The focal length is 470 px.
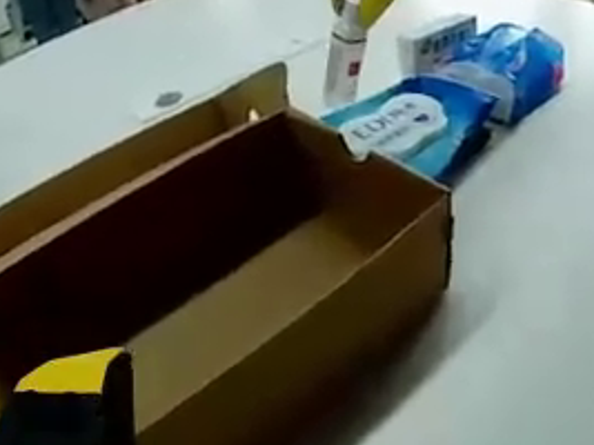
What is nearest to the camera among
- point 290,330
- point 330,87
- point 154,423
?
point 154,423

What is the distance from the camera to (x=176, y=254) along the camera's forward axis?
0.33 meters

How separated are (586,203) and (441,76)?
19.4cm

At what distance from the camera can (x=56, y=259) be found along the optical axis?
0.917 feet

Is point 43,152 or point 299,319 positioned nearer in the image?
point 299,319

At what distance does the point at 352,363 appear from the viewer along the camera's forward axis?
0.849 feet

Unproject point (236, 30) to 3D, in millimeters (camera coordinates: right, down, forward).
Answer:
(-110, -316, 739)

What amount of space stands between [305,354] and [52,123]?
55.8cm

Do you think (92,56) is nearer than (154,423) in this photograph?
No

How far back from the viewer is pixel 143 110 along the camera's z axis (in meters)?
0.58

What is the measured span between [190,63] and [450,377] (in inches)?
22.63

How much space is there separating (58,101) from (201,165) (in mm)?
481

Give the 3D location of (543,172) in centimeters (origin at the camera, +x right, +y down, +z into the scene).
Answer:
(21.6, -4.0, 37.1)

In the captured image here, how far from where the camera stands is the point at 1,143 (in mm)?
594

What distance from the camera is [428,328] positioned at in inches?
11.42

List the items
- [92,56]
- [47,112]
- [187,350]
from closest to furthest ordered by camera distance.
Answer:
[187,350], [47,112], [92,56]

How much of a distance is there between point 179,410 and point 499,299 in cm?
21.6

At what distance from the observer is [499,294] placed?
0.965ft

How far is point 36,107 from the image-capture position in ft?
2.16

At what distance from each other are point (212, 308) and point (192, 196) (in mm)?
79

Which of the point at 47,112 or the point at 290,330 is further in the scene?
the point at 47,112

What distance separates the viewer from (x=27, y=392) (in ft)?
0.30

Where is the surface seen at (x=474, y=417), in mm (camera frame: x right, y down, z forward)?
(95, 115, 239)
